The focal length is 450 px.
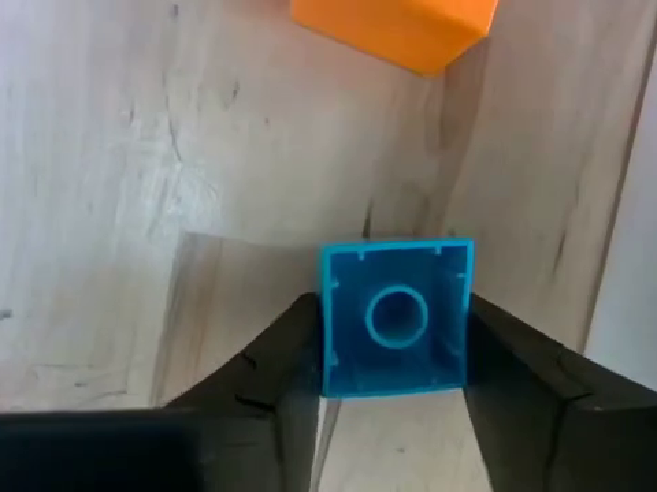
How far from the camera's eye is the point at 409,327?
9.7 centimetres

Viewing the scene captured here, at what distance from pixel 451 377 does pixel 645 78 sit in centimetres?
9.6

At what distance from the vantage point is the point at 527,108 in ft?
0.360

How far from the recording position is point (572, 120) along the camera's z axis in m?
0.112

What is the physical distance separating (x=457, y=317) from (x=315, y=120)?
55 millimetres

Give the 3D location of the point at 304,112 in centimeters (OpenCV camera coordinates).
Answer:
(-0.5, -3.1, 10.3)

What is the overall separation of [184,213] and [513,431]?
0.080 metres

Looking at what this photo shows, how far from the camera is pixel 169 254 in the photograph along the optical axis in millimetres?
103

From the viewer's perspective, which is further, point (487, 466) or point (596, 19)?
point (596, 19)

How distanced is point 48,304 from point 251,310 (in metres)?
0.044

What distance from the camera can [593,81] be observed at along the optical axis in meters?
0.111

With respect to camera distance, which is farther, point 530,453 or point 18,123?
point 18,123

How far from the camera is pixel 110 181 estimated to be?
0.100 metres

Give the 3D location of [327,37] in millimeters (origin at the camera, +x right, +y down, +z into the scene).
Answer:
(0, -48, 102)

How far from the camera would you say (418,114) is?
0.107 metres

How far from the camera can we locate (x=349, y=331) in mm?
98

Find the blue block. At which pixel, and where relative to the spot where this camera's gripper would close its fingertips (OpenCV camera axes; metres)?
[396, 317], offset (-0.002, -0.002, -0.009)
